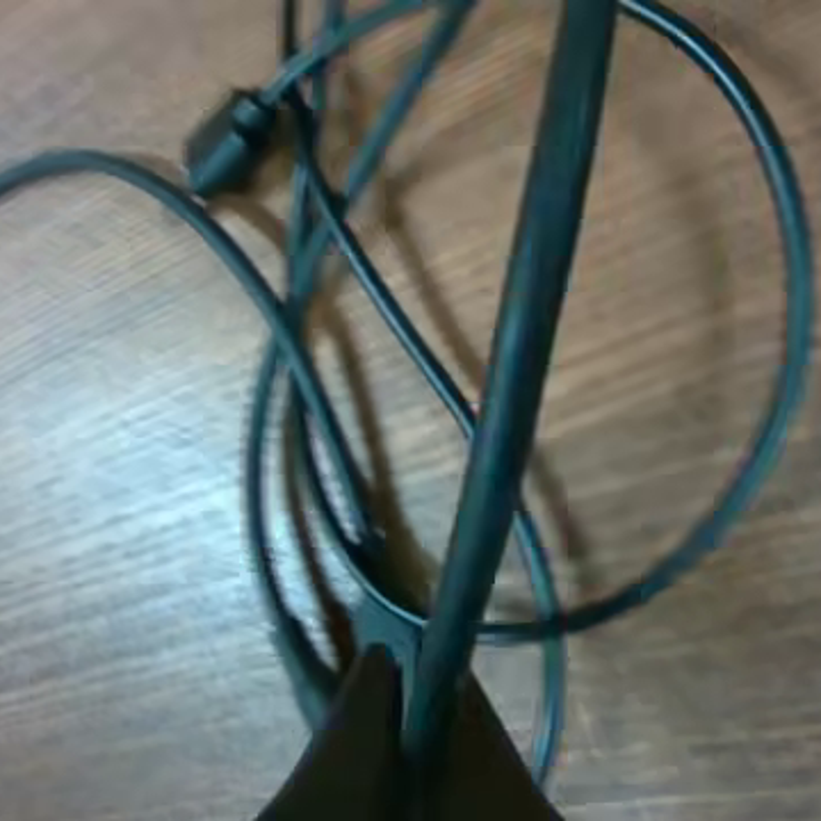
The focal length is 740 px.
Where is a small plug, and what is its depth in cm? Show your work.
Location: (226, 144)
Opposite edges: (191, 189), (271, 105)
Size in the image = √((271 − 191)² + (189 − 105)²) = 116 px
Physical size ≈ 2.4 cm
Depth = focal length × physical size / size in the image = 740 × 2.4 / 116 = 15.3 cm
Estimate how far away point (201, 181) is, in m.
0.150
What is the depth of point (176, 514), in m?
0.156
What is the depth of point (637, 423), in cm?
12.1
